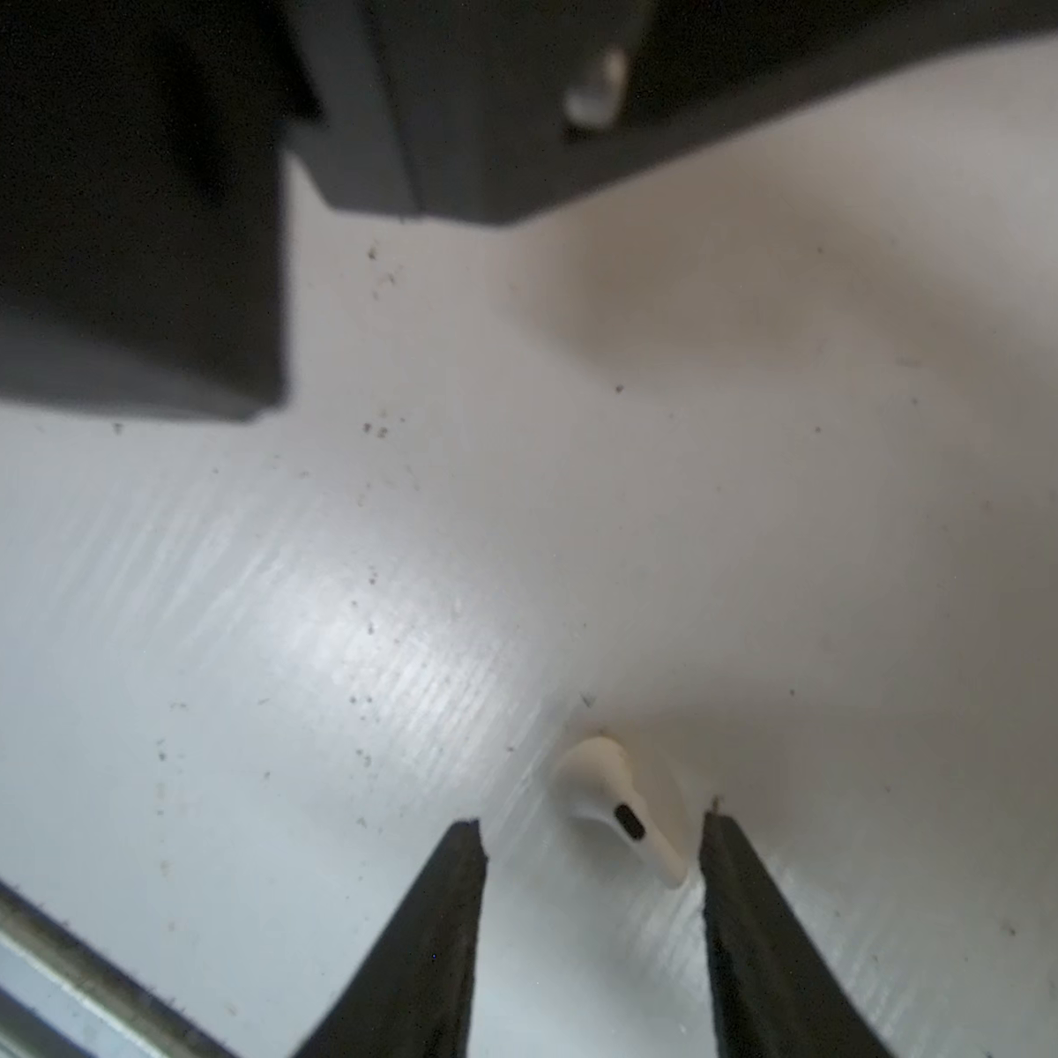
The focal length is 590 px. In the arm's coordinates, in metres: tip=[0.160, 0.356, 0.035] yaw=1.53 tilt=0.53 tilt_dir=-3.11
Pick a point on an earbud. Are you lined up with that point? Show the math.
Earbud: at (596, 769)
Going straight down, the gripper lands at: (590, 799)
Offset right in the picture ~ 0.002 m
Offset up in the picture ~ 0.005 m
Picture right, in the arm's axes = (cos(yaw), sin(yaw)) = (cos(1.53), sin(1.53)) = (0.041, 0.999)
Picture up, in the arm's axes = (-sin(yaw), cos(yaw)) = (-0.999, 0.041)
Move = offset right * picture right + offset up * picture up = 0.002 * (0.041, 0.999) + 0.005 * (-0.999, 0.041) = (-0.005, 0.002) m
Goal = tip + move = (0.160, 0.356) + (-0.005, 0.002) = (0.155, 0.358) m
Length of the move = sqrt((-0.005)**2 + 0.002**2) = 0.005 m
Lined up (within 0.02 m)? 0.005 < 0.02, so yes
